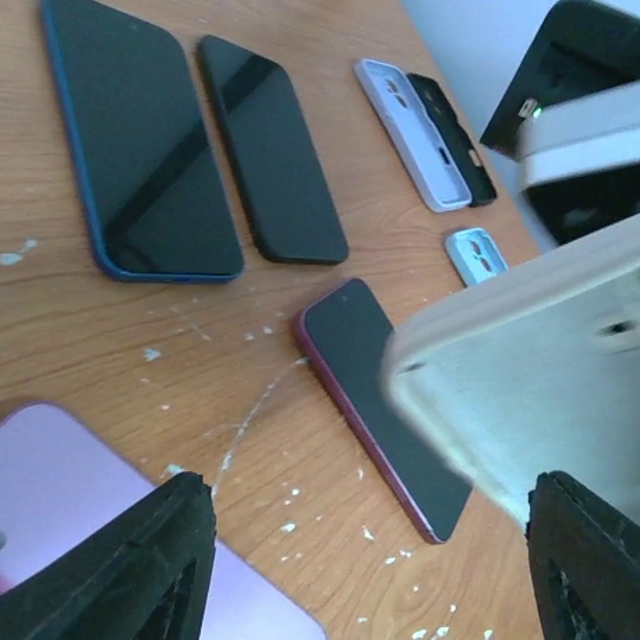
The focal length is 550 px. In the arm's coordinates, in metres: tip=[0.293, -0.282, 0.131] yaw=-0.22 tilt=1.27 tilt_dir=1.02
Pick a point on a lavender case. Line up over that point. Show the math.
Lavender case: pixel (41, 483)
Going straight down, the gripper lands at: (70, 605)
Error right in the image ≈ -0.023 m
Error up in the image ≈ 0.030 m
Image right, in the arm's axes = (cos(yaw), sin(yaw)) = (cos(-0.22), sin(-0.22)) = (0.976, -0.218)
Image up, in the arm's axes = (-sin(yaw), cos(yaw)) = (0.218, 0.976)
Move = error right * image right + error up * image up = -0.023 * (0.976, -0.218) + 0.030 * (0.218, 0.976) = (-0.016, 0.034) m
Target = tip + move = (0.293, -0.282) + (-0.016, 0.034) = (0.277, -0.248) m
Length of the move = sqrt((-0.016)^2 + 0.034^2) = 0.038 m
Lined up to begin with (within 0.02 m)? 0.038 >= 0.02, so no
